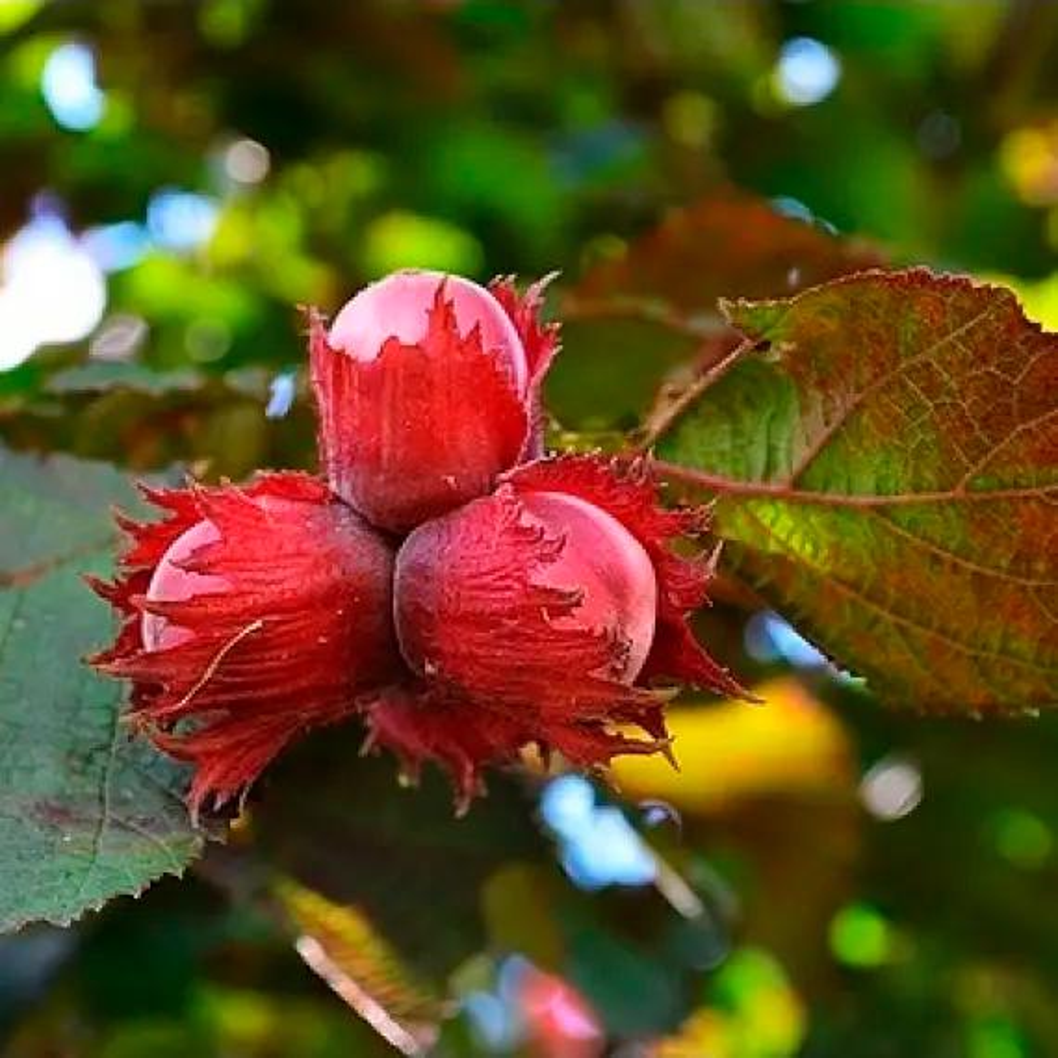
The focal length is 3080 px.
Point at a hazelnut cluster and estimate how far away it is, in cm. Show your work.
Location: (416, 567)
Edges: (93, 661), (695, 511)
Apparent span = √((695 - 93)² + (661 - 511)²) = 620 px
True span ≈ 4.6 cm
Depth = focal length · true span / apparent span = 3080 · 4.6 / 620 = 22.9 cm
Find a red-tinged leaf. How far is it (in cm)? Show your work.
Location: (893, 481)
Edges: (804, 296), (1005, 708)
Apparent span = √((1005 - 804)² + (708 - 296)²) = 458 px
True span ≈ 3.8 cm
Depth = focal length · true span / apparent span = 3080 · 3.8 / 458 = 25.6 cm
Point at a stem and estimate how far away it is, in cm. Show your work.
Location: (689, 394)
Edges: (635, 446), (747, 340)
Apparent span = √((747 - 635)² + (446 - 340)²) = 154 px
True span ≈ 1.3 cm
Depth = focal length · true span / apparent span = 3080 · 1.3 / 154 = 26.0 cm
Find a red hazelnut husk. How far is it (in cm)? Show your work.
Location: (544, 620)
Edges: (392, 747), (700, 513)
Apparent span = √((700 - 392)² + (747 - 513)²) = 387 px
True span ≈ 2.8 cm
Depth = focal length · true span / apparent span = 3080 · 2.8 / 387 = 22.3 cm
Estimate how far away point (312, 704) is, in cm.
23.2
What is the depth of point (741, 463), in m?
0.264
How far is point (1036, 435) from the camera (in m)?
0.242
